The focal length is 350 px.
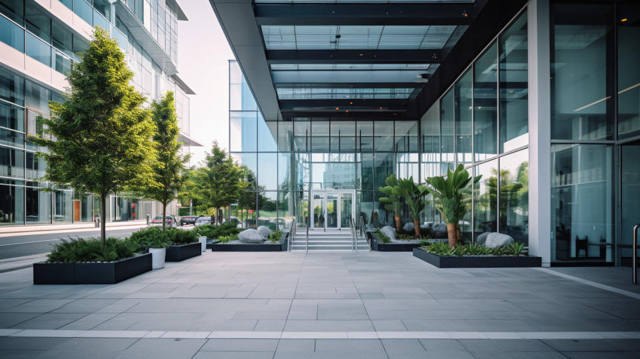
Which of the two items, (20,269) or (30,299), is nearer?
(30,299)

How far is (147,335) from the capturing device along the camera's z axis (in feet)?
16.4

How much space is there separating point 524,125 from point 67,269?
45.6ft

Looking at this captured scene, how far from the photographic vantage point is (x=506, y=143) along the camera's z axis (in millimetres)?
12734

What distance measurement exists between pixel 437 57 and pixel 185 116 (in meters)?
57.4

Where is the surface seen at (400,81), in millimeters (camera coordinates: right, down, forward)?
(3960, -4847, 17359)

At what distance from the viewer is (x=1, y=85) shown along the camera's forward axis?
23328 mm

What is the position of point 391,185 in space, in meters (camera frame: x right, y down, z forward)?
(4.02, 0.35, 19.73)

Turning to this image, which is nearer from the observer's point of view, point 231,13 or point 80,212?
point 231,13

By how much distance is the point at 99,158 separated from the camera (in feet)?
31.3

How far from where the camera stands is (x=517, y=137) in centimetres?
1207

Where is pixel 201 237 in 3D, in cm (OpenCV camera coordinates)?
(-551, 269, 1641)

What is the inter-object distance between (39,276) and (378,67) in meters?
14.8

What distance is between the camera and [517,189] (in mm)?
12000

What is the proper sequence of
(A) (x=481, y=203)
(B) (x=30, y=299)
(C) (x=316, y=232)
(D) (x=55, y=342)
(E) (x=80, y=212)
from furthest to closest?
(E) (x=80, y=212) > (C) (x=316, y=232) > (A) (x=481, y=203) > (B) (x=30, y=299) > (D) (x=55, y=342)

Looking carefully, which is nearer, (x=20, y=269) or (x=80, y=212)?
(x=20, y=269)

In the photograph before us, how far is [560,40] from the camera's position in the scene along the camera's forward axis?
11.2 meters

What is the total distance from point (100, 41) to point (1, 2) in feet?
66.9

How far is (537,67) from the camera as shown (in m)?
11.0

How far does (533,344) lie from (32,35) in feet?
109

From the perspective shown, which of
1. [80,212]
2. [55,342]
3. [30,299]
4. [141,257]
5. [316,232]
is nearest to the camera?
[55,342]

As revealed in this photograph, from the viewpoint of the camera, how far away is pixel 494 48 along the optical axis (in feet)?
44.7

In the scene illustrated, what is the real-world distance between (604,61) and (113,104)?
1515 centimetres
